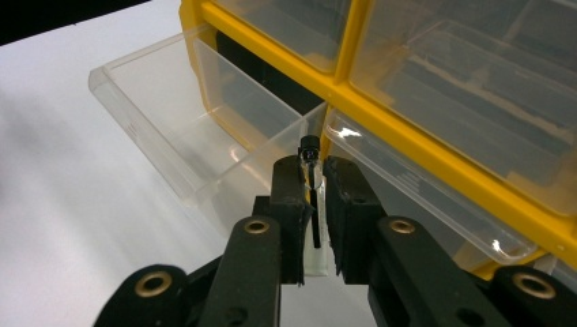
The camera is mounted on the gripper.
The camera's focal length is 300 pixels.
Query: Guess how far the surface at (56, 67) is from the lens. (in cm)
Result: 34.2
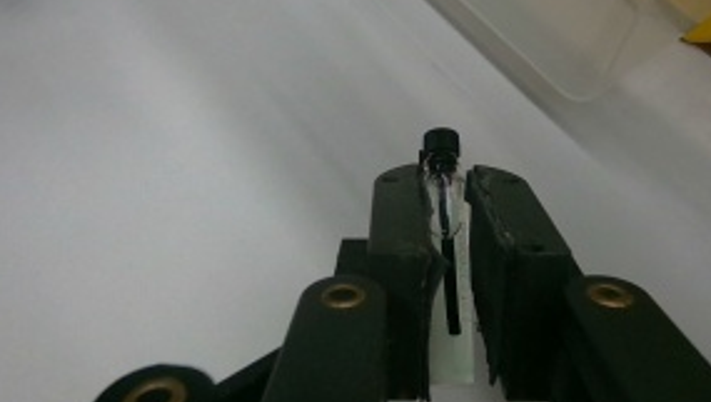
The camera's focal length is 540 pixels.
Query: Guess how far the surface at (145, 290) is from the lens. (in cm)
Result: 15.2
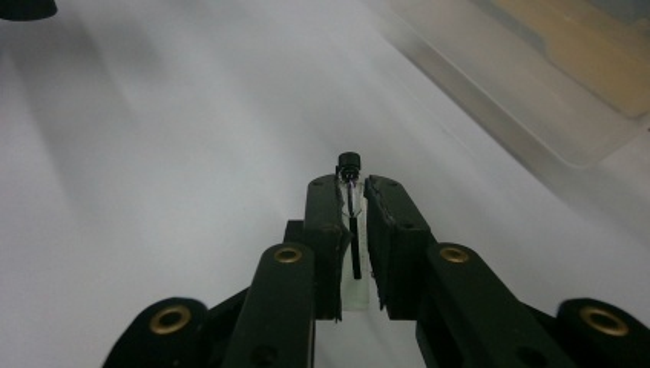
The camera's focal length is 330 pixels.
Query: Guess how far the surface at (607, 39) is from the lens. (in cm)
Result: 17.8
